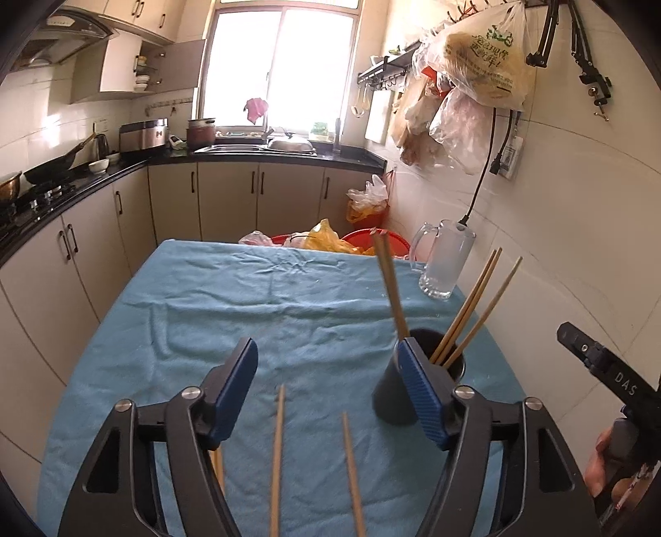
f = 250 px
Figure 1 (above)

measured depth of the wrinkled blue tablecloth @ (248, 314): 38.0cm
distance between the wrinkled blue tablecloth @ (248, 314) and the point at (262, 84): 189.8cm
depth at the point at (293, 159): 128.3cm
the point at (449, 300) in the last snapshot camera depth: 49.9cm
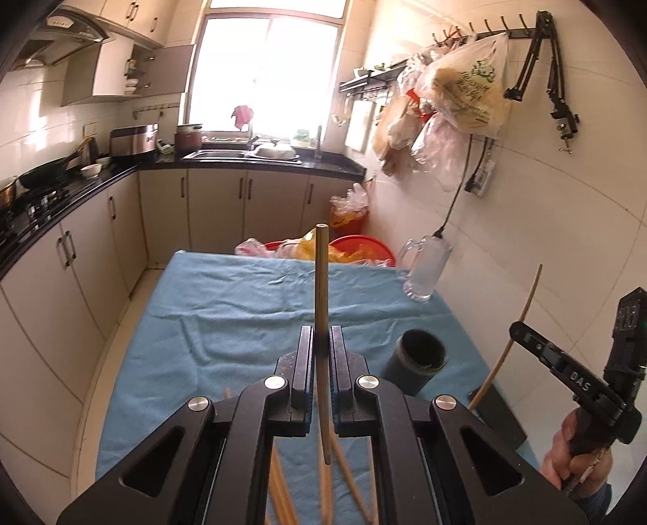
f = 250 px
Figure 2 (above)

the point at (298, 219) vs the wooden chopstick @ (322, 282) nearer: the wooden chopstick @ (322, 282)
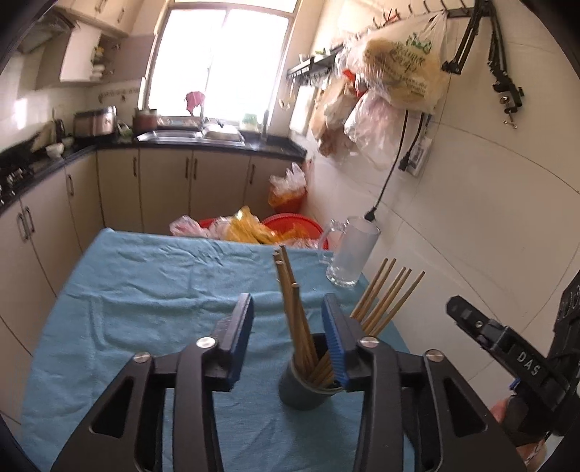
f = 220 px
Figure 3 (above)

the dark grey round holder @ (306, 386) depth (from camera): 20.3cm
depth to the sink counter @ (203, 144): 119.0cm
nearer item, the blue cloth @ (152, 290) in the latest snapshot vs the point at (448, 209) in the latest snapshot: the blue cloth @ (152, 290) in the latest snapshot
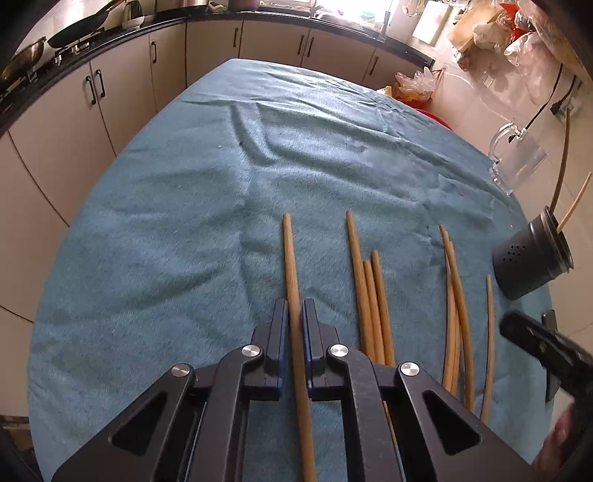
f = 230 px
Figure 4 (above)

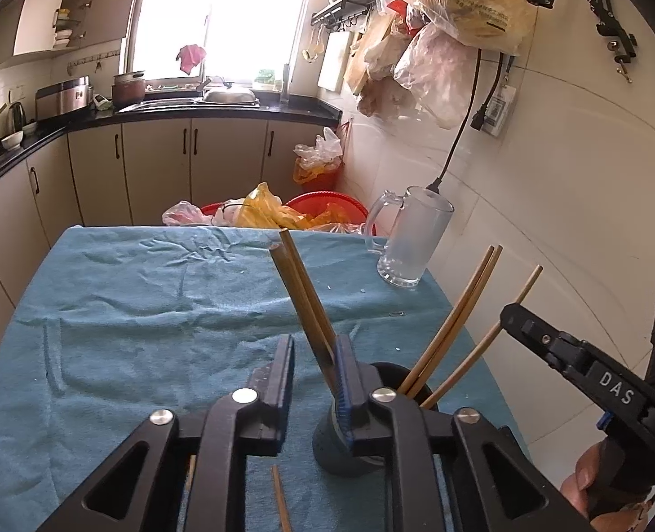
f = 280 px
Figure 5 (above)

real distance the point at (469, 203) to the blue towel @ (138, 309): 62.8cm
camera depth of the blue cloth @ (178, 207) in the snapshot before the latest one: 14.4cm
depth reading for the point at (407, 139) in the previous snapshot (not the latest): 27.5cm
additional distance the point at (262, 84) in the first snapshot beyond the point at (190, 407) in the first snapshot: 140.7cm
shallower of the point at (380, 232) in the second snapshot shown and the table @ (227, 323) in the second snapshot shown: the table @ (227, 323) in the second snapshot shown
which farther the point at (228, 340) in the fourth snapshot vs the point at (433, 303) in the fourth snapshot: the point at (433, 303) in the fourth snapshot
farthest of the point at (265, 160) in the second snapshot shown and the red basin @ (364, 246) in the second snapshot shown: the point at (265, 160) in the second snapshot shown
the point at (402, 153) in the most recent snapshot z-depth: 75.9cm
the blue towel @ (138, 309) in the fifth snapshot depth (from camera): 28.5cm
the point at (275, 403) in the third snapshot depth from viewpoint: 25.2cm
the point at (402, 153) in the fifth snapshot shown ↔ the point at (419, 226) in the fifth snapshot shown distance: 47.3cm
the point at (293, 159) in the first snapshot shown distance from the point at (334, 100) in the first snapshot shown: 78.8cm
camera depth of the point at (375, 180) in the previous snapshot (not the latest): 20.5cm
